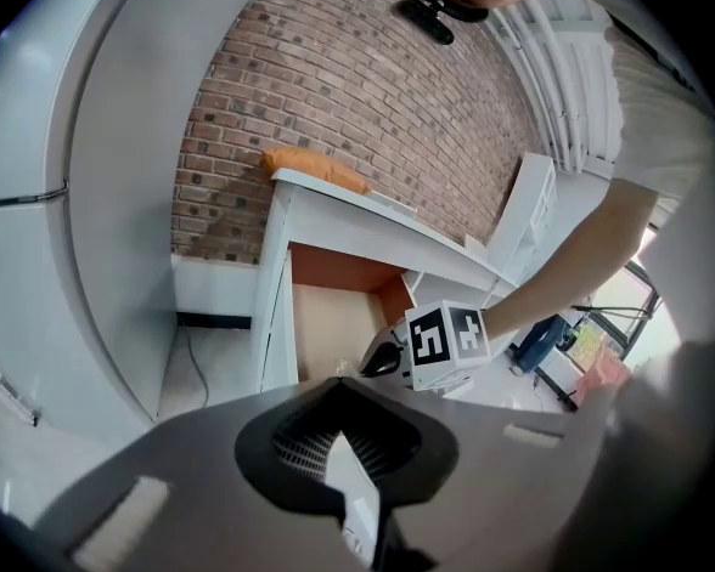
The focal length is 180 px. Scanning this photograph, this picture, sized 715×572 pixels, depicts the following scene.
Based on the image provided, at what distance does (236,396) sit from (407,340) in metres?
0.761

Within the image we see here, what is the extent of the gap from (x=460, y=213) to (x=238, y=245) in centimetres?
143.8

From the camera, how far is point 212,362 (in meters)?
0.628

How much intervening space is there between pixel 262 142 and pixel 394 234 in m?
0.642

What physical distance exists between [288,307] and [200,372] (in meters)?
0.727

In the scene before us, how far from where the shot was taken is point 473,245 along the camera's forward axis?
1.317 m

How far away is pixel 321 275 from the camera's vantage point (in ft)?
1.297

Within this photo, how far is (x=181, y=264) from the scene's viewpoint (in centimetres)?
56.9

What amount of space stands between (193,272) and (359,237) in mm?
755

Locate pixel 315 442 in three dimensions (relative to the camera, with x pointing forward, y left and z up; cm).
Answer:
(7.7, 2.1, -8.2)

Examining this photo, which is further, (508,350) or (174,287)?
(508,350)

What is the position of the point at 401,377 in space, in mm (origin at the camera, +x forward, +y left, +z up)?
(239, -63, -127)

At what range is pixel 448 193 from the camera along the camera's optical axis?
1.091 metres

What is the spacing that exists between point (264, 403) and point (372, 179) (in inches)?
37.37

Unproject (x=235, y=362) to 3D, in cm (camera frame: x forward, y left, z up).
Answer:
(68.7, 54.4, -34.6)

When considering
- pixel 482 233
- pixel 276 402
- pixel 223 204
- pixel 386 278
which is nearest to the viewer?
pixel 276 402

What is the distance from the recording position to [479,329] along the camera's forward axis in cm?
18.2

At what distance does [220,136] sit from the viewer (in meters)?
0.447

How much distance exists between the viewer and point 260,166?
57.7cm

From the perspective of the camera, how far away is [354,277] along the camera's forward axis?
1.426ft

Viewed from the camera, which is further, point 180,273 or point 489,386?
point 489,386

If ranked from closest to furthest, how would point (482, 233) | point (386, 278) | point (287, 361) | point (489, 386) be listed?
point (287, 361), point (386, 278), point (489, 386), point (482, 233)

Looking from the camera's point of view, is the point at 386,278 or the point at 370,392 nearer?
the point at 370,392
